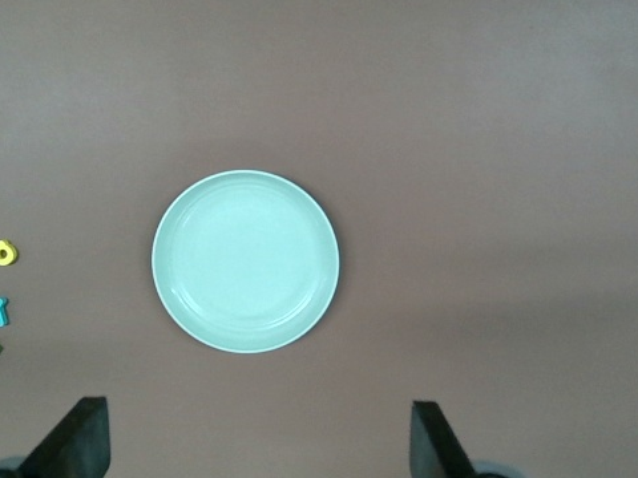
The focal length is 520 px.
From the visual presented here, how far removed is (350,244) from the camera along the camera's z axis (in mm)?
570

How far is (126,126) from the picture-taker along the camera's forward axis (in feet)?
1.77

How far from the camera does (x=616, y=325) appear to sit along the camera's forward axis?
598mm

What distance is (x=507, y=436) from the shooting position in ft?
2.02

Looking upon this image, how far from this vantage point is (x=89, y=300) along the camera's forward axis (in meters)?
0.57

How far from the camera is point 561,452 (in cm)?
62.1

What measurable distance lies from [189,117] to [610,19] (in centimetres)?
45.5

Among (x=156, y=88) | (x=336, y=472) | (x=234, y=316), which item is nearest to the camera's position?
(x=156, y=88)

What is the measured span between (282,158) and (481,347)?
31.1cm

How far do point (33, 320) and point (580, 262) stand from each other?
2.032 ft

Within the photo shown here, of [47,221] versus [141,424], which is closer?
[47,221]

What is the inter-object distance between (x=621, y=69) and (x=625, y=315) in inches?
10.72

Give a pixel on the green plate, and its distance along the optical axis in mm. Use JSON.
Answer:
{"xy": [245, 260], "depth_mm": 565}

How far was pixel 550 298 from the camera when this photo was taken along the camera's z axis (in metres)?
0.59

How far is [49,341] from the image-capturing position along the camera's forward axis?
57.7cm

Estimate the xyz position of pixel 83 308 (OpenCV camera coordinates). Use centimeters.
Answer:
(-26.7, 7.9, 57.2)

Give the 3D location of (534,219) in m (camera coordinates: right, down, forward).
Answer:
(0.237, -0.022, 0.574)

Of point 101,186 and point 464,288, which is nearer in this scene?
point 101,186
